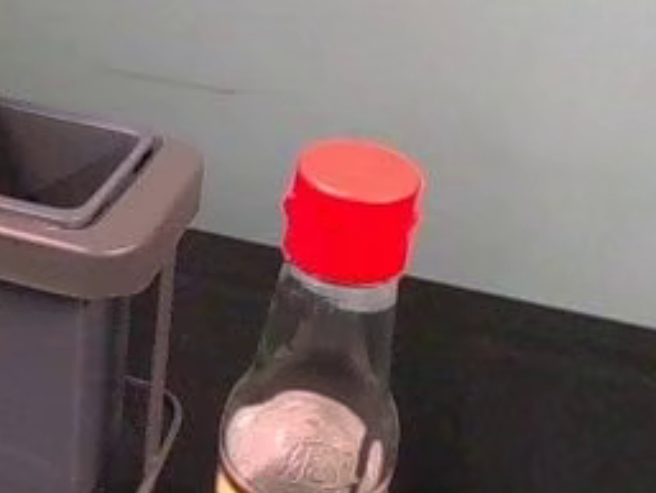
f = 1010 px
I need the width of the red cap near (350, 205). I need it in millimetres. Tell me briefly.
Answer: To fit around the red cap near (350, 205), the fingers should spread 29 mm.
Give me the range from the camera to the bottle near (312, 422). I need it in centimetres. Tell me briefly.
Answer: The bottle near (312, 422) sits 24.3 cm from the camera.
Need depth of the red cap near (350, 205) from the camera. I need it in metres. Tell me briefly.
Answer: In camera coordinates, the red cap near (350, 205) has a depth of 0.215 m.
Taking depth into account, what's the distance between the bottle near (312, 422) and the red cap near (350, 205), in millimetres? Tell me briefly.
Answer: From the bottle near (312, 422) to the red cap near (350, 205) it is 59 mm.
